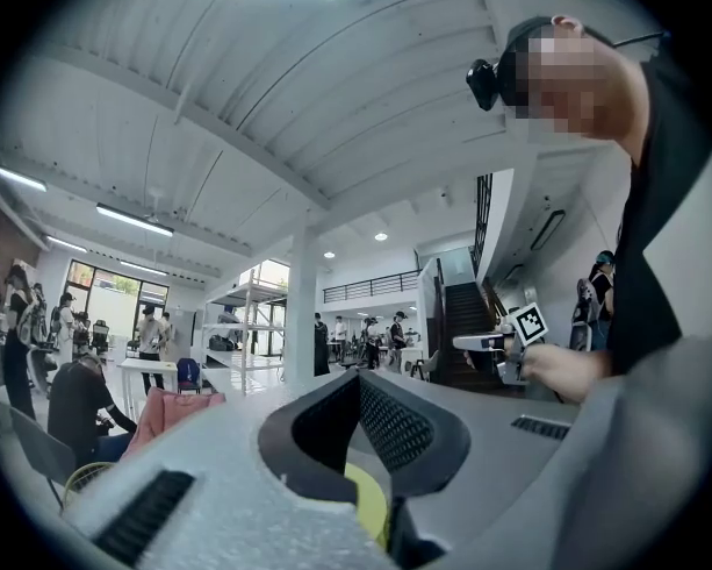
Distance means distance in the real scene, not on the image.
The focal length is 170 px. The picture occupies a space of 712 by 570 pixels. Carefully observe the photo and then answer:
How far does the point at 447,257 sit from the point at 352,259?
4.298 metres

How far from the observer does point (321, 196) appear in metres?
1.860

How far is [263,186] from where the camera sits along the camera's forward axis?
1.681 m

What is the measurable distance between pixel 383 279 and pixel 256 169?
6.607 m

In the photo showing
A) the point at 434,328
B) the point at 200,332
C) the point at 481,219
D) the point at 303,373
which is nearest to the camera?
the point at 303,373

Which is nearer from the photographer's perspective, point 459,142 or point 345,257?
point 459,142

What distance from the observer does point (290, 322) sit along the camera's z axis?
1794 mm

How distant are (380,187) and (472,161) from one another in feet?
2.919

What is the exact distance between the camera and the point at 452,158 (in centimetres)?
126.5

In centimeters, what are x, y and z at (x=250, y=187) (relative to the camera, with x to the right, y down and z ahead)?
(-120.1, -110.5, 167.1)

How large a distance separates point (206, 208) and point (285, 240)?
3.989 feet

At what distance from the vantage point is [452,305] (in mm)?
5237

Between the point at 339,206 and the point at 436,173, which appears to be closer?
the point at 436,173

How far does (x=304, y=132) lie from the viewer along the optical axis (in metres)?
1.153

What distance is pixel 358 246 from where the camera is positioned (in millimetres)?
8094

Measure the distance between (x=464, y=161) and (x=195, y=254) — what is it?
483.1 cm

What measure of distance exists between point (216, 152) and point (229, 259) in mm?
2815

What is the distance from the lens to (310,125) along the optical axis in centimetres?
110.0

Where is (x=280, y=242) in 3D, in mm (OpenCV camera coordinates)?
(-1103, -621, 2412)

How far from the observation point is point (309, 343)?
1817mm

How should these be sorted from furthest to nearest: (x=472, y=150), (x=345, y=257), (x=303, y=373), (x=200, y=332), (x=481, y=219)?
(x=345, y=257) > (x=200, y=332) > (x=481, y=219) > (x=303, y=373) > (x=472, y=150)

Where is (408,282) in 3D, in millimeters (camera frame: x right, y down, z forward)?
(2174, -122, 7122)

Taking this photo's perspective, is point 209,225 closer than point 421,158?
No
